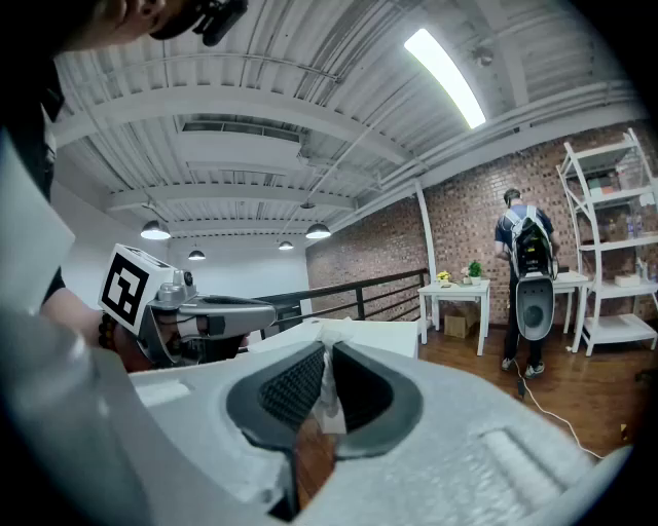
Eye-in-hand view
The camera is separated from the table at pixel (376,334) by 76.1 centimeters.
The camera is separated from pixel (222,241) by 485.7 centimeters.
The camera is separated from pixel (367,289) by 374.4 centimeters.
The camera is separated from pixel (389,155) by 191.3 centimeters.
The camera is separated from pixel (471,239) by 178.0 centimeters.
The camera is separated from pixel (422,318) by 178.0 centimeters.
